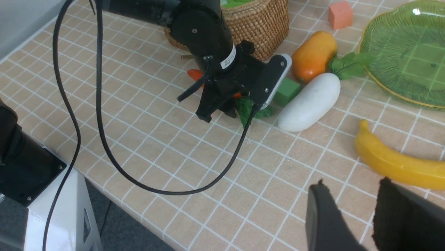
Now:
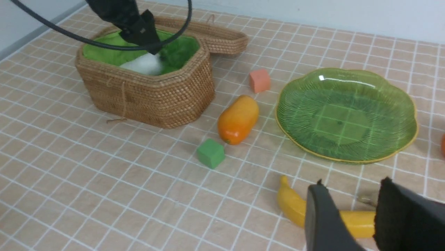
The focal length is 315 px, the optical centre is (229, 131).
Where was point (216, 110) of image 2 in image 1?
[290, 48]
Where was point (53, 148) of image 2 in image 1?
[132, 81]
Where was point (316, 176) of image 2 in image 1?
[400, 122]
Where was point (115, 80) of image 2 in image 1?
hidden
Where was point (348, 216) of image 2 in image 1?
[434, 167]
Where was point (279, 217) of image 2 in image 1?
[356, 162]
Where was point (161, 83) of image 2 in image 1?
[235, 16]
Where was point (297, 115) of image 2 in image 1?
[383, 55]
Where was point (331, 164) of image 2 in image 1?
[420, 111]
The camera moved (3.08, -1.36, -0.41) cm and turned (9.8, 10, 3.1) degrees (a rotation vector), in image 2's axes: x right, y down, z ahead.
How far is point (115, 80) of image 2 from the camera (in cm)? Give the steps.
Match in image 1: hidden, so can't triangulate
Depth ~ 59.6 cm
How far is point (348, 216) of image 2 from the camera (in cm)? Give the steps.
Match in image 1: (434, 167)
Lens distortion: small
Corrected for the turn = (434, 167) rotated by (-9.8, -10, -3.1) degrees = (371, 208)
Shift in x = 371 - 348 = 23 px
Pixels from centre = 371 - 229 = 142 px
Depth = (focal length * move right - pixels from centre * move ahead) / shift = (315 * 3.08 - 142 * (-0.41)) / 23 = (970.2 - (-58.22)) / 23 = 1028.42 / 23 = 44.7 cm
